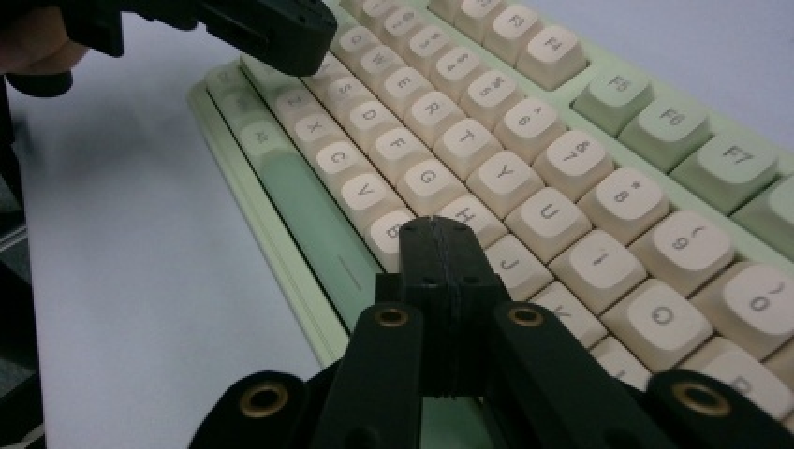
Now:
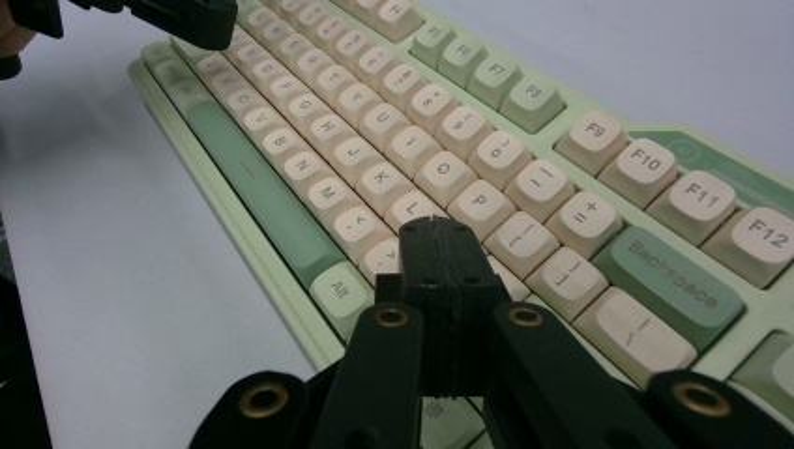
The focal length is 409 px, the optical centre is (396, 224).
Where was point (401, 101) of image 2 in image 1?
[574, 187]
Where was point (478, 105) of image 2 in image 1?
[697, 205]
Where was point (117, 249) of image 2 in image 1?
[164, 342]
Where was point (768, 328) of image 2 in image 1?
out of view
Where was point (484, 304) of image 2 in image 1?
on the gripper
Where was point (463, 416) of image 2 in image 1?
out of view
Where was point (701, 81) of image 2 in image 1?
out of view
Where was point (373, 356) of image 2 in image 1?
on the gripper
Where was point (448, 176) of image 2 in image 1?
[674, 332]
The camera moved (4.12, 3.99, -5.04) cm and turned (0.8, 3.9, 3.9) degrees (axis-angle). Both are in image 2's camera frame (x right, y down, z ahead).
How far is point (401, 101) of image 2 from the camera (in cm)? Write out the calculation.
Match in image 1: (574, 187)
Lens distortion: small
Corrected for the turn = (574, 187) rotated by (-0.8, -3.9, -3.9) degrees = (539, 183)
Parallax in x = 539 - 401 = 138 px
Pixels from centre = 539 - 396 = 143 px
Depth = (focal length × move right - pixels from centre × move ahead) / parallax = (409 × 4.12 - 143 × (-5.04)) / 138 = (1685.08 - (-720.72)) / 138 = 2405.8 / 138 = 17.4 cm
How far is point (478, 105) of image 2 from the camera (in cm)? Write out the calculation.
Match in image 1: (697, 205)
Lens distortion: small
Corrected for the turn = (697, 205) rotated by (-0.8, -3.9, -3.9) degrees = (654, 193)
Parallax in x = 654 - 478 = 176 px
Pixels from centre = 654 - 396 = 258 px
Depth = (focal length × move right - pixels from centre × move ahead) / parallax = (409 × 4.12 - 258 × (-5.04)) / 176 = (1685.08 - (-1300.32)) / 176 = 2985.4 / 176 = 17.0 cm
